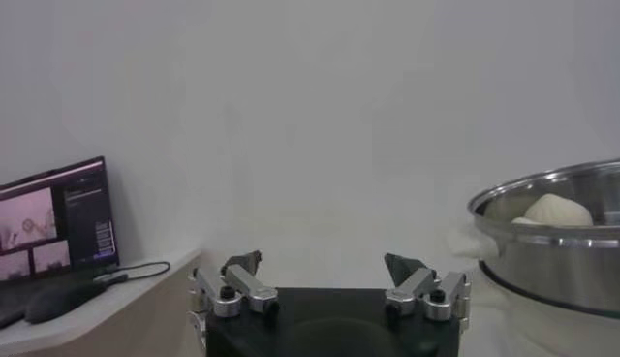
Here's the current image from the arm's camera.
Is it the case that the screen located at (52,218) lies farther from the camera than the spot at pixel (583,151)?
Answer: yes
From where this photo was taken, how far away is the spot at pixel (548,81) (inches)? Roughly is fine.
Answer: 23 in
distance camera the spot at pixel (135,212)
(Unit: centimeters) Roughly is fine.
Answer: 72 cm
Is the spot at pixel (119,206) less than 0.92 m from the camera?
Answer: yes
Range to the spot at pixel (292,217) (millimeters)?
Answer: 673 mm
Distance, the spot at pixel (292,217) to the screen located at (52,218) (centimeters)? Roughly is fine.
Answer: 55 cm
